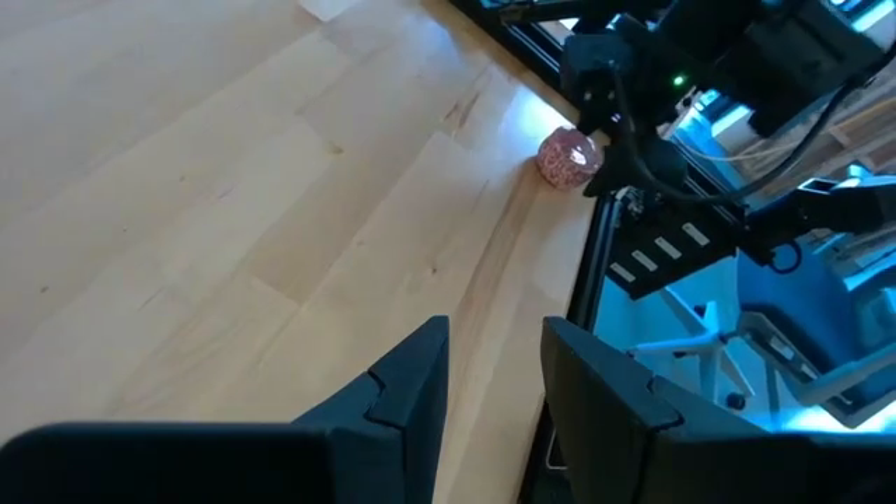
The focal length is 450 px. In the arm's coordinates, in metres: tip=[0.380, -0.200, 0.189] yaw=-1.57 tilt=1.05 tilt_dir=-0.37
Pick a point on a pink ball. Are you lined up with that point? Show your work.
Pink ball: at (570, 156)
Where the gripper would land if lowered vertically: (283, 456)
Gap right in the picture ≈ 0.213 m
Gap up in the picture ≈ 0.298 m
Picture right, in the arm's axes = (cos(yaw), sin(yaw)) = (cos(-1.57), sin(-1.57)) = (0.001, -1.000)
Picture up, in the arm's axes = (-sin(yaw), cos(yaw)) = (1.000, 0.001)
Move = gap right × picture right + gap up × picture up = 0.213 × (0.001, -1.000) + 0.298 × (1.000, 0.001) = (0.298, -0.213) m
New position = tip + move = (0.380, -0.200) + (0.298, -0.213) = (0.678, -0.413) m
Distance to move = √(0.298² + (-0.213)²) = 0.366 m
Lined up (within 0.02 m)? 0.366 ≥ 0.02, so no
